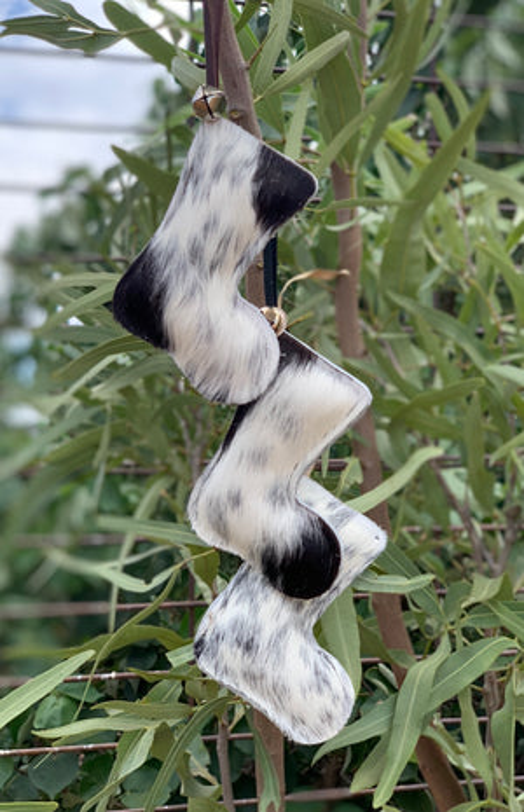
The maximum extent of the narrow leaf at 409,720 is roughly 2.9 in.
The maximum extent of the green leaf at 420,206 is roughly 4.3 in.
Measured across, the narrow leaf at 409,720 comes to 0.5 in.
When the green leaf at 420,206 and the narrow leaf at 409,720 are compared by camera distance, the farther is the green leaf.
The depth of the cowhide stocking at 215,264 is 21.9 in.
